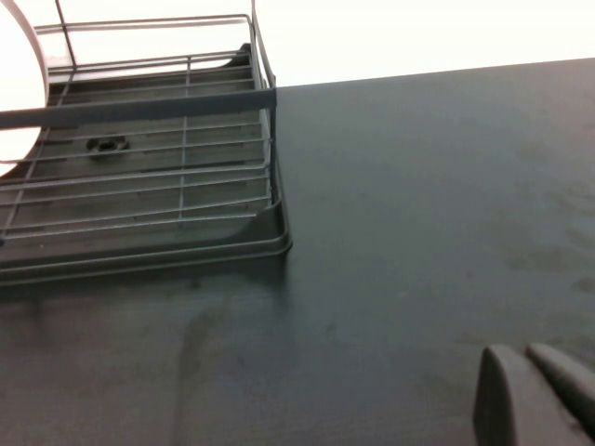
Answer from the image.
* **point (548, 206) camera distance (centimetres):** 43.0
* **point (321, 386) range from camera (centimetres):** 31.6
* **depth at point (186, 373) (centimetres):** 32.3
* **camera-to-point (345, 171) distance (centimetres):** 46.8
* **farther from viewpoint point (409, 77) vs point (221, 256):** point (409, 77)
* **camera-to-point (316, 201) distance (centimetres):** 44.0
